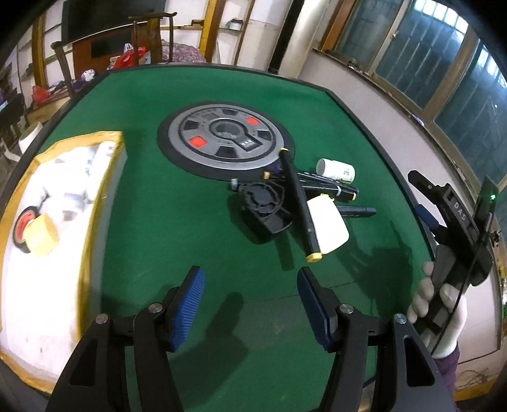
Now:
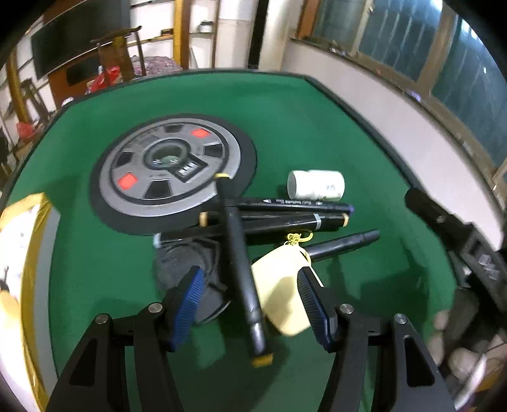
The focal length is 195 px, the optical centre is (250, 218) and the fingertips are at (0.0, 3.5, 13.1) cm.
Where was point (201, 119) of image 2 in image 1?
[249, 109]
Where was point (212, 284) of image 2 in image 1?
[280, 211]
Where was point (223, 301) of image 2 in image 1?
[287, 223]
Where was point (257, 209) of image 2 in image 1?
[301, 177]
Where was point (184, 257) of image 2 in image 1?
[261, 193]
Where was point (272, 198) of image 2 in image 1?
[309, 172]
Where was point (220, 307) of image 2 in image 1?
[284, 225]
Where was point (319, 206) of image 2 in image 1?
[338, 184]
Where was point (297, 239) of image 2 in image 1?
[328, 197]
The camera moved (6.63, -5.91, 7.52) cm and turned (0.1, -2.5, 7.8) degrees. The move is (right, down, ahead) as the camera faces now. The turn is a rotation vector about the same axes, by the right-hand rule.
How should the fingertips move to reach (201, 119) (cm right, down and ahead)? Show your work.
Match in image 1: (249, 109)
Lens distortion: too large to triangulate
Depth by eye ≈ 28.6 cm
Right of the camera ≈ -8.1 cm
Down from the camera ≈ -16.5 cm
Offset = (right, down, depth) - fingertips = (-8.1, -16.5, 28.6) - (0.0, 3.5, 13.1) = (-8.1, -20.0, 15.5) cm
Between the fingers? no
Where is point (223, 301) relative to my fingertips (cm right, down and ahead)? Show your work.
Match in image 1: (287, 223)
Lens distortion: too large to triangulate
Depth by eye ≈ 12.4 cm
Right of the camera ≈ -1.9 cm
Down from the camera ≈ 5.6 cm
Offset = (right, down, depth) - fingertips = (-1.9, 5.6, 12.4) - (0.0, 3.5, 13.1) = (-1.9, 2.1, -0.7) cm
Between the fingers? no
